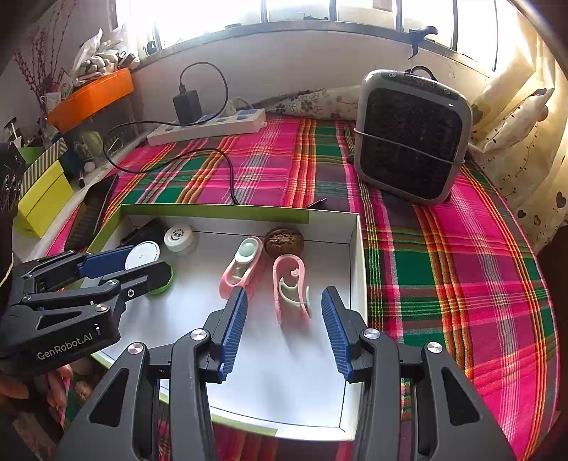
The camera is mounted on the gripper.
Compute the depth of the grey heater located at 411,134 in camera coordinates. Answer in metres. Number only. 0.160
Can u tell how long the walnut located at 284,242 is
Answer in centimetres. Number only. 3.0
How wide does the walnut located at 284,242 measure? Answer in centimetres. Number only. 2.1
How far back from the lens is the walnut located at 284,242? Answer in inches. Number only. 6.2
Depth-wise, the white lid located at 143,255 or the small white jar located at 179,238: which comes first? white lid
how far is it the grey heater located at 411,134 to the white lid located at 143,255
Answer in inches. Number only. 10.0
